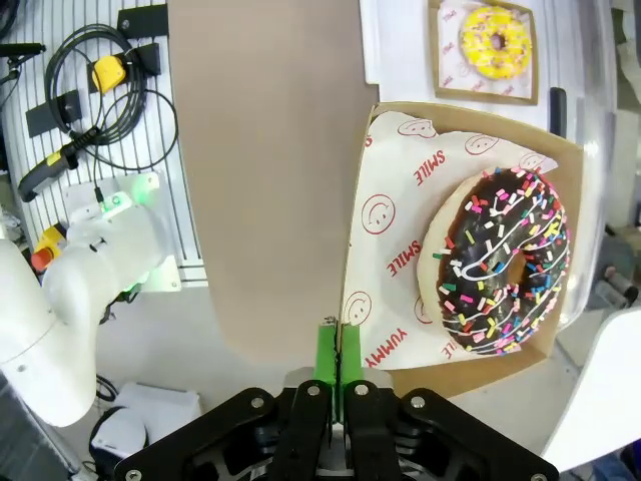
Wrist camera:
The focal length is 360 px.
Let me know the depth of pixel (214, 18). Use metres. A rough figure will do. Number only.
0.38
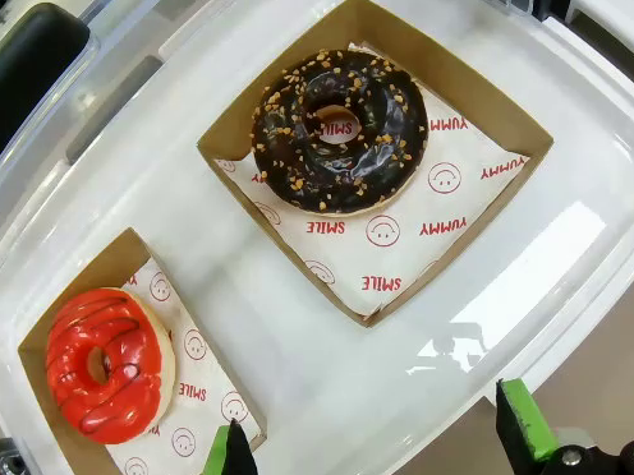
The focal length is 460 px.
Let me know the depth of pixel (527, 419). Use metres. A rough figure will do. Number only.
0.11
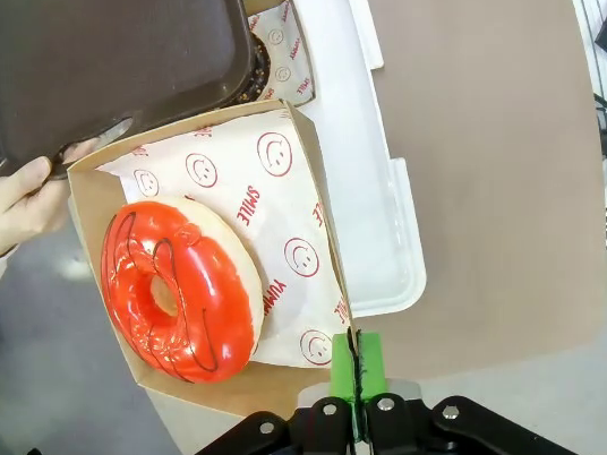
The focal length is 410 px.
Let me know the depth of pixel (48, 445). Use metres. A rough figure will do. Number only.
2.39
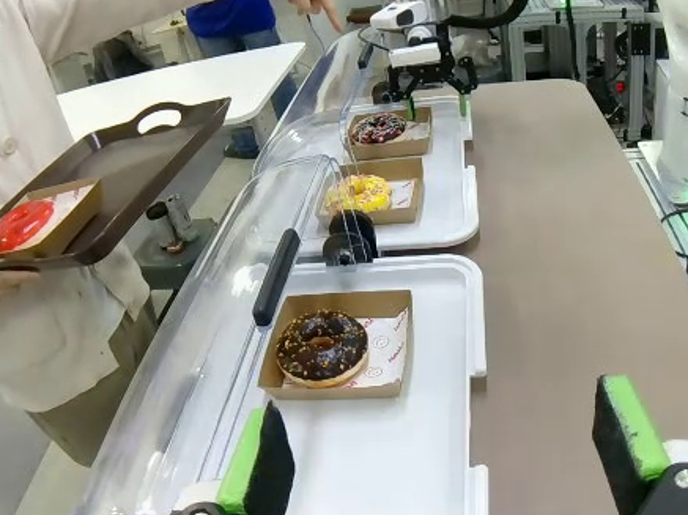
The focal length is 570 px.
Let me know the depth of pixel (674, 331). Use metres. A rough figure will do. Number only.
0.52
